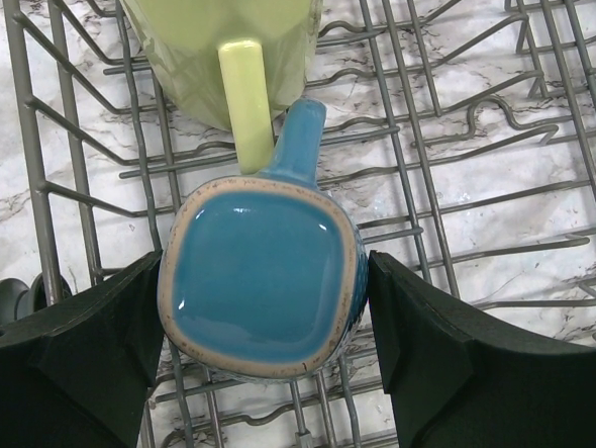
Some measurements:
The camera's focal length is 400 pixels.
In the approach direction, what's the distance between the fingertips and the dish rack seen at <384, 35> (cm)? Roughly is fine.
Estimated 16 centimeters.
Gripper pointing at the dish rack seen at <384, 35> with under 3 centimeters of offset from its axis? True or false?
false
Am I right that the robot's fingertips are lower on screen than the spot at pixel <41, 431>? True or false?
False.
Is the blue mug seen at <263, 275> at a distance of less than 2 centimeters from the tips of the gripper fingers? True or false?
false
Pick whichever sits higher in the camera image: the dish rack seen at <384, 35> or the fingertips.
In the camera image, the dish rack seen at <384, 35> appears higher than the fingertips.
